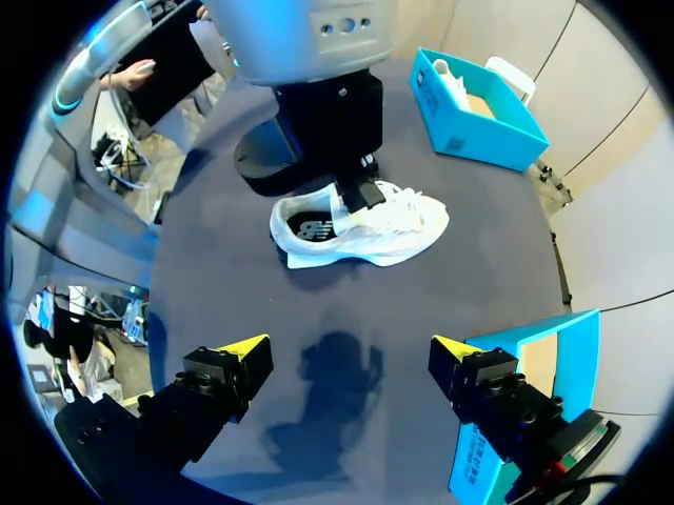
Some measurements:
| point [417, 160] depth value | 0.44 m. |
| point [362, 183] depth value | 0.17 m. |
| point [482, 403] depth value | 0.06 m. |
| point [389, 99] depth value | 0.51 m. |
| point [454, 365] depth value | 0.09 m. |
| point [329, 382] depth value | 0.32 m. |
